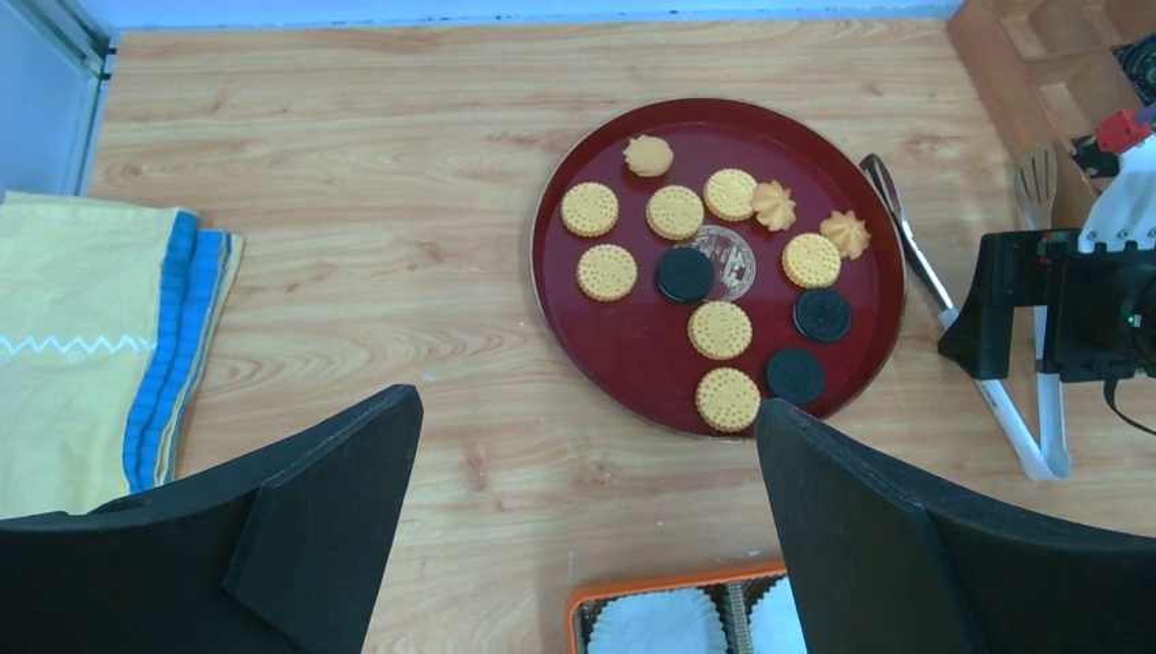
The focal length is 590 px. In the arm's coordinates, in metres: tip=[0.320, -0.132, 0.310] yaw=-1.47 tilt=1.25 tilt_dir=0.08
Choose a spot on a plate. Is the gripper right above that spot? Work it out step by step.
Plate: at (641, 361)
Where the gripper would land: (571, 510)
Gap right in the image ≈ 0.050 m
Gap up in the image ≈ 0.111 m
Image right, in the arm's axes = (cos(yaw), sin(yaw)) = (cos(-1.47), sin(-1.47)) = (0.101, -0.995)
Image up, in the arm's axes = (-sin(yaw), cos(yaw)) = (0.995, 0.101)
Move = gap right × image right + gap up × image up = 0.050 × (0.101, -0.995) + 0.111 × (0.995, 0.101) = (0.115, -0.039) m
Goal = tip + move = (0.320, -0.132) + (0.115, -0.039) = (0.435, -0.171) m
Distance to move = √(0.115² + (-0.039)²) = 0.121 m
Lined up (within 0.02 m)? 0.121 ≥ 0.02, so no
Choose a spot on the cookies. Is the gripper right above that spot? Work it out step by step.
Cookies: at (720, 330)
Where the gripper would land: (571, 510)
Gap right in the image ≈ 0.112 m
Gap up in the image ≈ 0.135 m
Image right, in the arm's axes = (cos(yaw), sin(yaw)) = (cos(-1.47), sin(-1.47)) = (0.101, -0.995)
Image up, in the arm's axes = (-sin(yaw), cos(yaw)) = (0.995, 0.101)
Move = gap right × image right + gap up × image up = 0.112 × (0.101, -0.995) + 0.135 × (0.995, 0.101) = (0.146, -0.098) m
Goal = tip + move = (0.320, -0.132) + (0.146, -0.098) = (0.466, -0.230) m
Distance to move = √(0.146² + (-0.098)²) = 0.176 m
Lined up (within 0.02 m)? 0.176 ≥ 0.02, so no
